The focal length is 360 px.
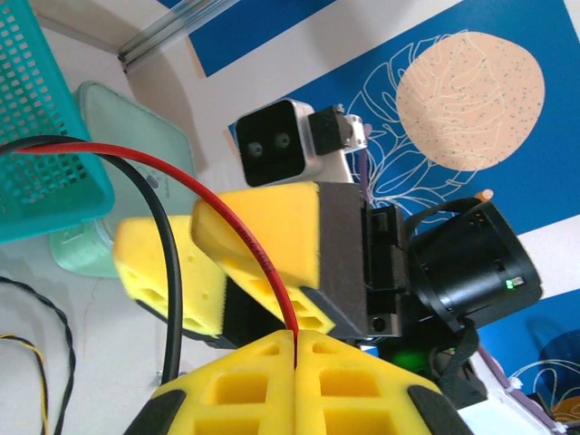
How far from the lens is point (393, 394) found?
6.2 cm

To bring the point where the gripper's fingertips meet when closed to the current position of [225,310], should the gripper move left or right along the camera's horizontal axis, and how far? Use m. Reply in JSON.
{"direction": "left", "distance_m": 0.031}

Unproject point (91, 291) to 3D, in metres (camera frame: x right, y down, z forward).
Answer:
(-0.255, 0.095, 0.453)

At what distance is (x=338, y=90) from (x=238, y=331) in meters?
0.605

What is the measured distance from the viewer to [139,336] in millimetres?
494

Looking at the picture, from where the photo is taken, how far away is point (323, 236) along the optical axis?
107 millimetres

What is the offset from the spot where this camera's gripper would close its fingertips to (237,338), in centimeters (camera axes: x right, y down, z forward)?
(-2.5, 2.0, 6.8)

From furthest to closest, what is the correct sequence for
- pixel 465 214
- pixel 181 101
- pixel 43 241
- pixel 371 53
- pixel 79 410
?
pixel 181 101
pixel 371 53
pixel 43 241
pixel 79 410
pixel 465 214

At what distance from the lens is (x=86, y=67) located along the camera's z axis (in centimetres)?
61.7

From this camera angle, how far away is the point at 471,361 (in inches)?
11.23

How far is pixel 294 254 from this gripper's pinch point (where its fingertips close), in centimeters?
2.5

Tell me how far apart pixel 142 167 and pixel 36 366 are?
27.2 centimetres

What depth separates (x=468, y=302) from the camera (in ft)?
0.676

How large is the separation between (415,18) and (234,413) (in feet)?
2.376

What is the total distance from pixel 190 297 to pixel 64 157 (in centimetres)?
34.9

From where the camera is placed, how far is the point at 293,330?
0.091 meters

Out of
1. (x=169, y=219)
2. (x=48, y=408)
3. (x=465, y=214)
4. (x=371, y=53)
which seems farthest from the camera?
(x=371, y=53)

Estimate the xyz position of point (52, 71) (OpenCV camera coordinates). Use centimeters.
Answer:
(-26.8, -16.4, 39.6)

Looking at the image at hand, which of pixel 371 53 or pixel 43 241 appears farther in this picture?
pixel 371 53

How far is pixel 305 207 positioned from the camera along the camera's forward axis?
105 mm

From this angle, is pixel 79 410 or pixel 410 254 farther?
pixel 79 410

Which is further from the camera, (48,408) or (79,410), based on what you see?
(79,410)

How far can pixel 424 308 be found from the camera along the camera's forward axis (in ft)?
0.765

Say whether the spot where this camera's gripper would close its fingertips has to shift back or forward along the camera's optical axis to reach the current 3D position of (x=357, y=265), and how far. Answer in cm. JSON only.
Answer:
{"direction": "forward", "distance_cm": 3.1}

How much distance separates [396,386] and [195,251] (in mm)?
107

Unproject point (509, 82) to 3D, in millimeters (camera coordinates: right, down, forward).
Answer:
(376, -231, 605)

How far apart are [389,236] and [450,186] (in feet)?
1.823
